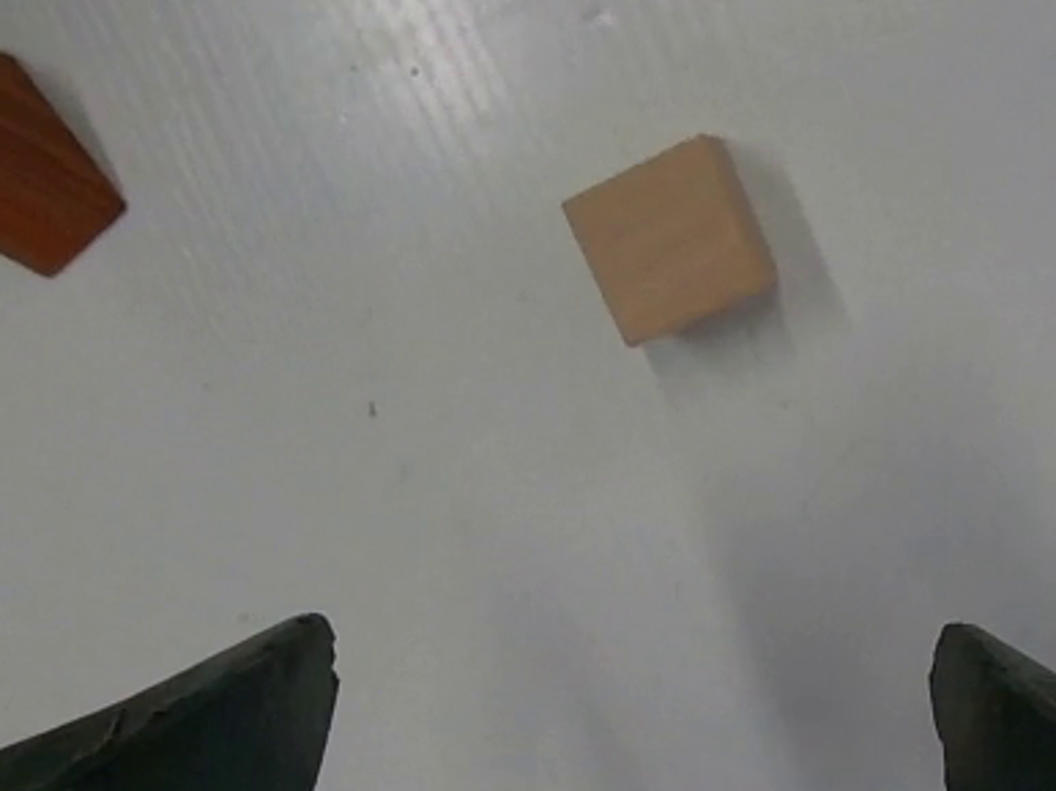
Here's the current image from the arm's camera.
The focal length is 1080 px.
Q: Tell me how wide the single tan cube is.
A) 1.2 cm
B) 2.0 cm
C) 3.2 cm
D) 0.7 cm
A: C) 3.2 cm
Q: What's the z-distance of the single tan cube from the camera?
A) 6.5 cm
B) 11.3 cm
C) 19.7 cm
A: C) 19.7 cm
